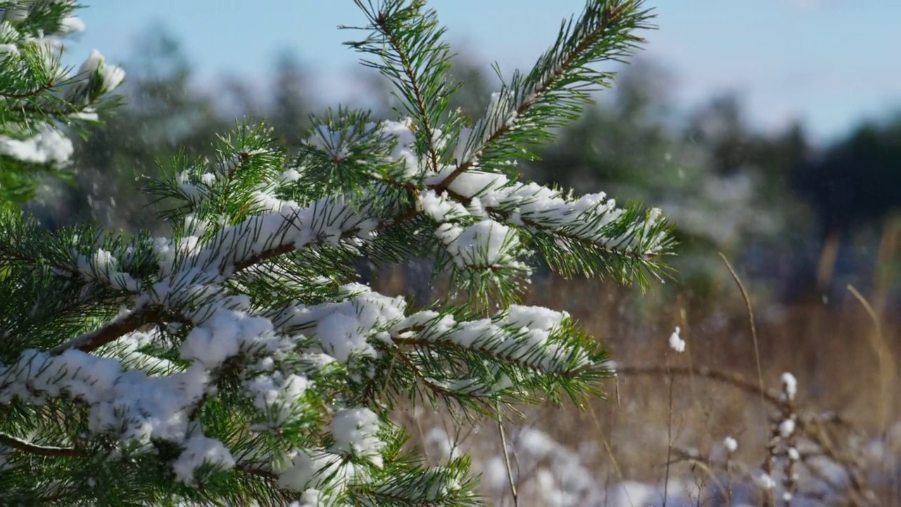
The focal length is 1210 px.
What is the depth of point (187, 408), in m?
0.982
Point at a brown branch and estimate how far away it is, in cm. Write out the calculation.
Location: (707, 374)
Edges: (616, 367), (784, 401)
Size in pixels = sqrt((784 - 616)^2 + (401 - 367)^2) = 171 px
True size ≈ 23.3 cm
Distance from the camera = focal length * true size / size in pixels = 1210 * 23.3 / 171 = 164.9 cm
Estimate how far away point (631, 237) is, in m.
1.056
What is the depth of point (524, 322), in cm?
106.4
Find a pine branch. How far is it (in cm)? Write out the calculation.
Location: (111, 330)
Edges: (51, 353), (160, 310)
Size in pixels = sqrt((160 - 51)^2 + (353 - 310)^2) = 117 px
True size ≈ 10.4 cm
Distance from the camera = focal length * true size / size in pixels = 1210 * 10.4 / 117 = 107.6 cm
